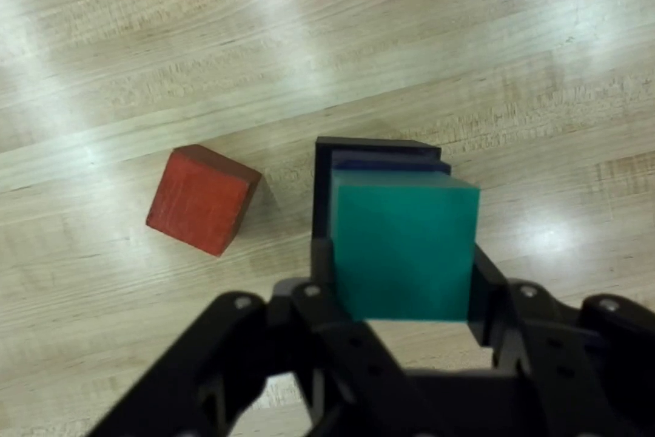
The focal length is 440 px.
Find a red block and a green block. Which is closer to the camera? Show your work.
Red block: pixel (207, 187), depth ≈ 26.1 cm
Green block: pixel (403, 213), depth ≈ 14.5 cm
Comparison: 14.5 < 26.1
Answer: green block
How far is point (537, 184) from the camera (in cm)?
30.1
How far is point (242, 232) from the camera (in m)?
0.32
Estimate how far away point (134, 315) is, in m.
0.34
